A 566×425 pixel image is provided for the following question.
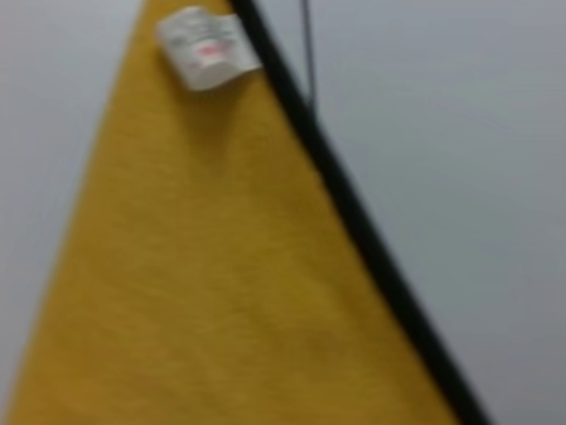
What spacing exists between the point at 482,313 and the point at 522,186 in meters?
0.080

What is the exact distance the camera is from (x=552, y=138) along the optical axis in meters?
0.475

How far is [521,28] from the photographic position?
484 millimetres

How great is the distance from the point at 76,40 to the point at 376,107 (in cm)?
17.8

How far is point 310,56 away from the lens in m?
0.451

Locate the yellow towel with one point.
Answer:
(243, 358)

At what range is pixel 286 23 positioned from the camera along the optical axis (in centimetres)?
45.2

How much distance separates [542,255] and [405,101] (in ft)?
0.406

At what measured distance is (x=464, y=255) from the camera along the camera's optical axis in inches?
18.07

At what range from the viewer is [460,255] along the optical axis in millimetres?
458

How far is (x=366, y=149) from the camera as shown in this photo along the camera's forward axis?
17.71 inches

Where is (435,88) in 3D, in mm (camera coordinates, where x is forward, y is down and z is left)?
(465, -73, -90)

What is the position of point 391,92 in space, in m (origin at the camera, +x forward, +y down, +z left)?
(0.458, -0.070, -0.064)

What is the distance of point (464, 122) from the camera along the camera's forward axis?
18.34 inches

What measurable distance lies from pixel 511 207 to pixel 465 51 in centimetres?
9.8
